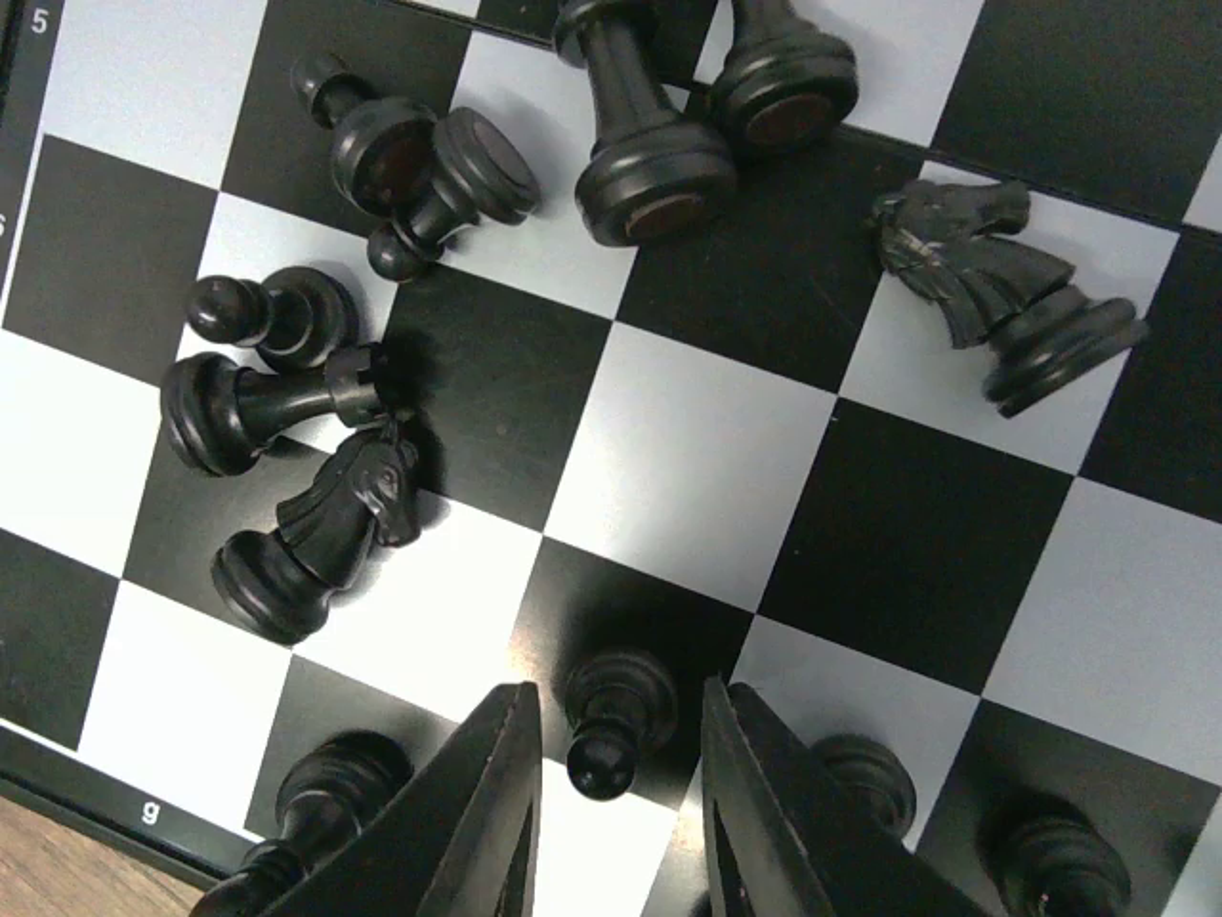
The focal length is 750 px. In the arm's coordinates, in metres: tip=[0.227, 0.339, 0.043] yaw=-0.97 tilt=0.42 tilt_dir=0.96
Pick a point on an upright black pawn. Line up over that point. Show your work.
Upright black pawn: at (606, 767)
Going straight down, the gripper lands at: (619, 727)
Error right in the picture ≈ 0.000 m
Error up in the picture ≈ -0.001 m
Picture right, in the arm's axes = (cos(yaw), sin(yaw)) = (cos(-0.97), sin(-0.97)) = (0.565, -0.825)
Picture up, in the arm's axes = (-sin(yaw), cos(yaw)) = (0.825, 0.565)
Move = error right × picture right + error up × picture up = 0.000 × (0.565, -0.825) + (-0.001) × (0.825, 0.565) = (-0.001, -0.001) m
New position = tip + move = (0.227, 0.339) + (-0.001, -0.001) = (0.226, 0.338) m
Length of the move = √((-0.001)² + (-0.001)²) = 0.001 m
Lined up already (within 0.02 m)? 0.001 < 0.02, so yes
